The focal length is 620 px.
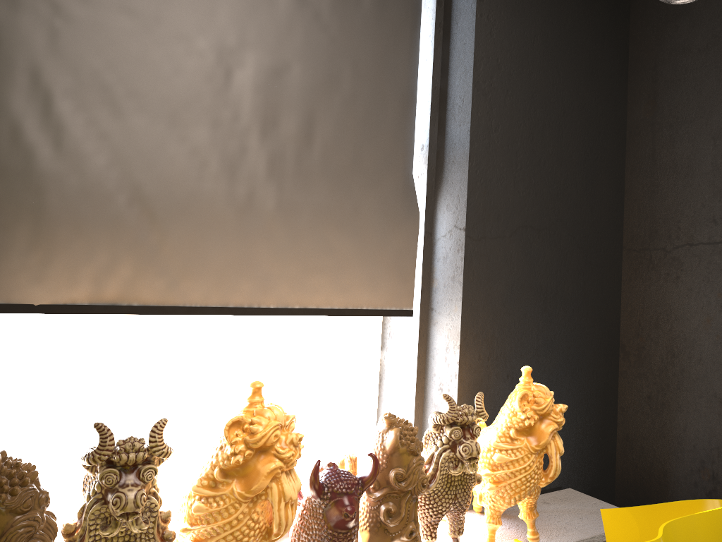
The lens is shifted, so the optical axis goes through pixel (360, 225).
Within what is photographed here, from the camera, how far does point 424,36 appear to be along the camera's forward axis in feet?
9.58

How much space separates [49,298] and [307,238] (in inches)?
37.0

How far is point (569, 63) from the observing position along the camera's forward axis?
305 centimetres

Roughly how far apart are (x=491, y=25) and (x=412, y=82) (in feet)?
1.40

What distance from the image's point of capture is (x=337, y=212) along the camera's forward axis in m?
2.54

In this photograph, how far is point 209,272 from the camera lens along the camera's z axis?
2246mm

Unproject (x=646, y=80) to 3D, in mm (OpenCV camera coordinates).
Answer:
(1475, -751, 3218)

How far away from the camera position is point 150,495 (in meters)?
1.51

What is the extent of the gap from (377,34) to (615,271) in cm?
171

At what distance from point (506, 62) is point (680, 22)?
1.01 meters

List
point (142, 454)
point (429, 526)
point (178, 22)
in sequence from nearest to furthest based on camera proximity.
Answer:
point (142, 454) < point (429, 526) < point (178, 22)

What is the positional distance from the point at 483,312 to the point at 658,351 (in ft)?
3.33

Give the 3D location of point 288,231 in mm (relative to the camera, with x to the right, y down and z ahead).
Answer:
(-283, 24, 2419)

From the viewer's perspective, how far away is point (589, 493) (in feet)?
10.0

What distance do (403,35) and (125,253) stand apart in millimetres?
1511

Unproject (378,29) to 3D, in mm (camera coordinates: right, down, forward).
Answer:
(74, -846, 2689)

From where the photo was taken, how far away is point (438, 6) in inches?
113

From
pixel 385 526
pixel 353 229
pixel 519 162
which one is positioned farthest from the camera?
pixel 519 162

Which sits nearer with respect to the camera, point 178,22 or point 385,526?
point 385,526

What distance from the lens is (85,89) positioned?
6.64ft

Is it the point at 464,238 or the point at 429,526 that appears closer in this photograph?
the point at 429,526

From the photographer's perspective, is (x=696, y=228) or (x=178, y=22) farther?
(x=696, y=228)

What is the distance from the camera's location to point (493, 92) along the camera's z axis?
2753 millimetres
